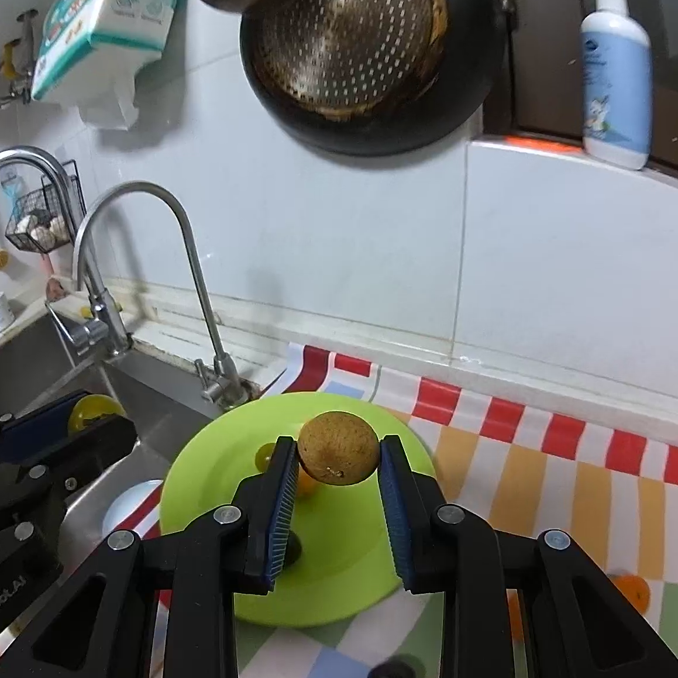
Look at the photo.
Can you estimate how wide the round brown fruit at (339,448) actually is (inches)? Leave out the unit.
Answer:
1.0
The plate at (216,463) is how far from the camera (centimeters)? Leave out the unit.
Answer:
29.2
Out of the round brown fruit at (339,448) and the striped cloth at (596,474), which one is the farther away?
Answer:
striped cloth
